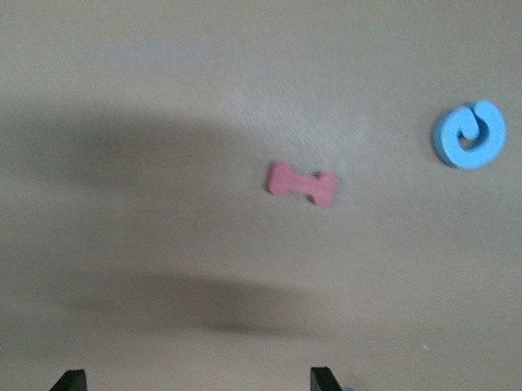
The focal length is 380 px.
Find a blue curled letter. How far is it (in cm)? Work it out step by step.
Pixel: (478, 121)
Endpoints: (460, 106), (480, 166)
Size in pixels = √((480 − 460)² + (166 − 106)²) = 63 px
True size ≈ 3.2 cm
Distance = focal length × true size / size in pixels = 380 × 3.2 / 63 = 19.3 cm
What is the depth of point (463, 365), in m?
0.226
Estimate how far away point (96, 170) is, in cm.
19.6
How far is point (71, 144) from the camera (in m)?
0.192
